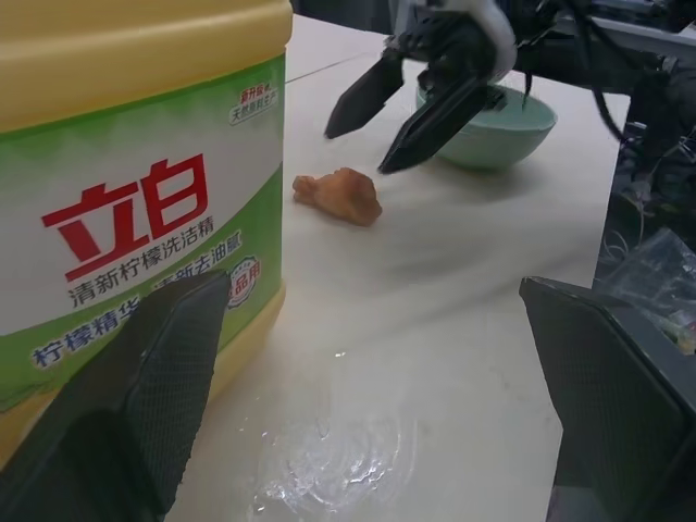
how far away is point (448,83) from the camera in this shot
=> 0.257 m
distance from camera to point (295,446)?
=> 0.192 m
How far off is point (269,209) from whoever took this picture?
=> 0.159 m
